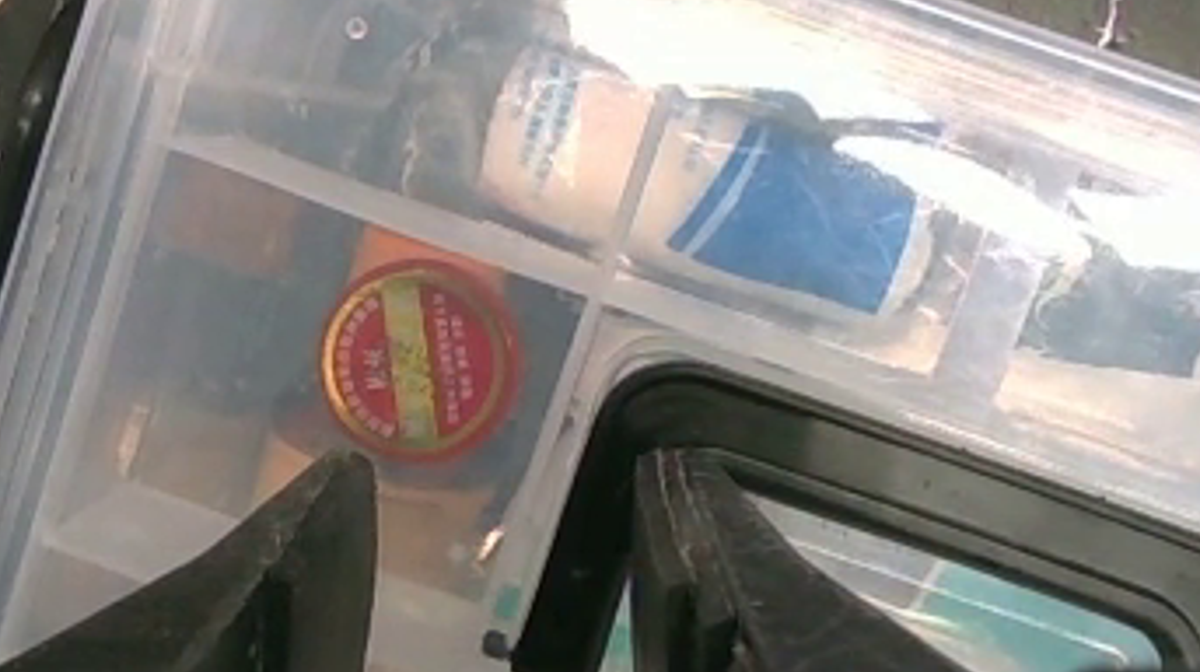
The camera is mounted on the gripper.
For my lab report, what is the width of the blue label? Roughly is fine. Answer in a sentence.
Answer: Width-wise, the blue label comes in at 2 centimetres.
